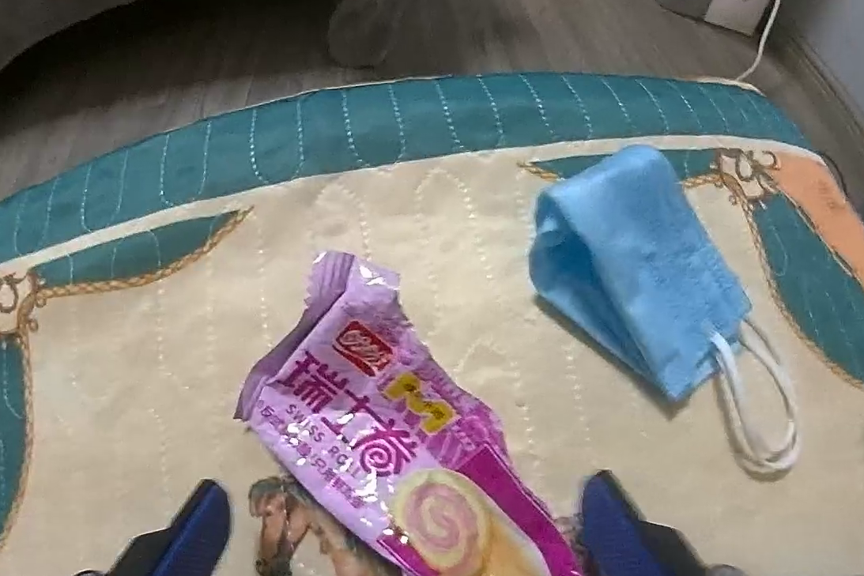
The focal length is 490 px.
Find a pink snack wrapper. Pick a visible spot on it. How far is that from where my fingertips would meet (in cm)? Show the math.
Where the fingertips would meet: pixel (406, 479), depth ≈ 13.1 cm
Pink snack wrapper: pixel (398, 453), depth ≈ 12.1 cm
Forward = object depth − fingertip depth = 12.1 − 13.1 = -1.0 cm
Right of the fingertips ≈ -0.2 cm
Down from the fingertips ≈ -0.9 cm
Distance = √(forward² + right² + down²) = √((-1.0)² + (-0.2)² + (-0.9)²) = 1.4 cm
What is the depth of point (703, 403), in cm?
14.1
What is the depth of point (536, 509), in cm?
11.5
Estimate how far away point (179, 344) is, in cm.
14.8
